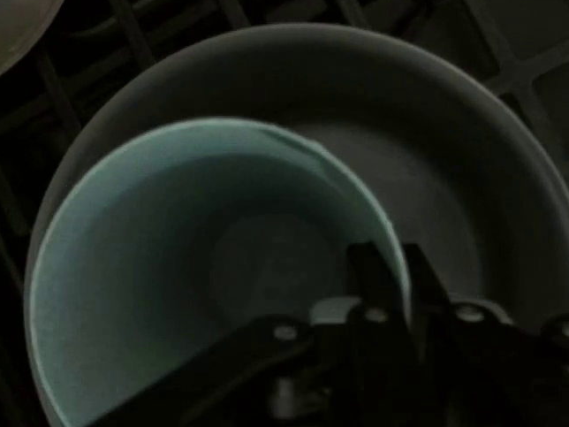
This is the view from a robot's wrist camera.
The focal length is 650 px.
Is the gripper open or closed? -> Closed on a rim
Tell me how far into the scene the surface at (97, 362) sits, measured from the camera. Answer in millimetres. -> Approximately 183 mm.
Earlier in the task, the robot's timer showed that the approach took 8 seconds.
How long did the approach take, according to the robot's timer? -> The approach took 8 seconds.
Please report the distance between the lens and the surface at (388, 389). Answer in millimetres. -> Somewhere near 98 mm.
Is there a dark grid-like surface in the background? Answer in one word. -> Yes
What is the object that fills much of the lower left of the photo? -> It is a round, pale teal container that looks like a cup or deep bowl.
